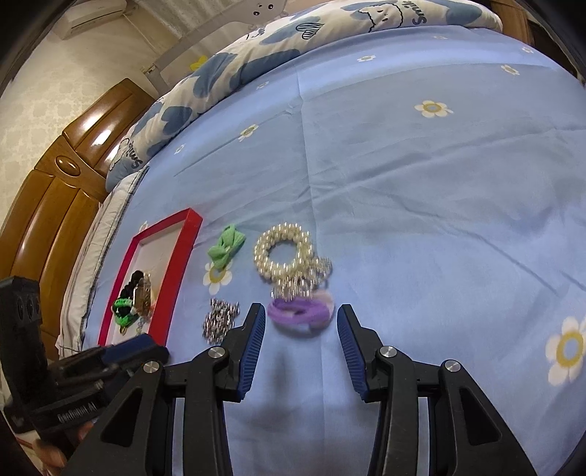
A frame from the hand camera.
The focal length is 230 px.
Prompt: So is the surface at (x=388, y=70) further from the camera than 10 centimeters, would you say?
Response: Yes.

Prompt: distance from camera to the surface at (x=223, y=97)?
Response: 66.2 centimeters.

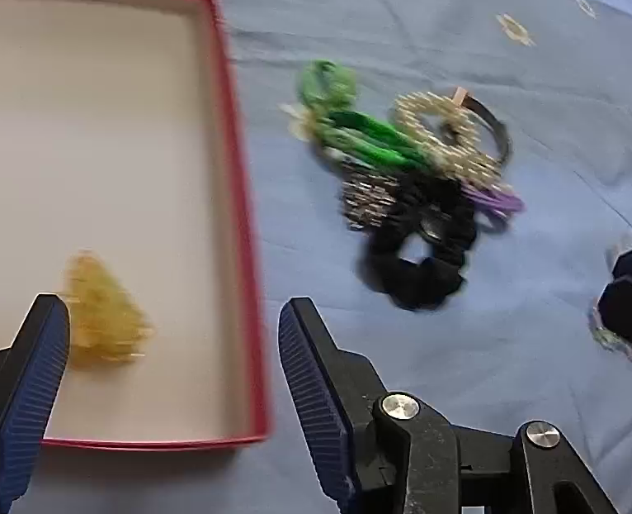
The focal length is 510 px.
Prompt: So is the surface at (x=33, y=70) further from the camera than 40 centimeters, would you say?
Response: No.

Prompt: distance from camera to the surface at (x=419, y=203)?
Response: 28.2 centimeters.

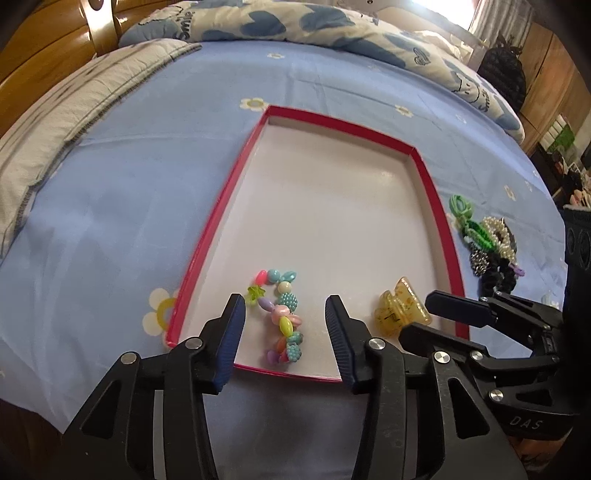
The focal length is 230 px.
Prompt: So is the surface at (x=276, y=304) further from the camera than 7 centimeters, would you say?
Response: Yes.

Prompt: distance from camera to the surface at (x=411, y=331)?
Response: 10.8 centimeters.

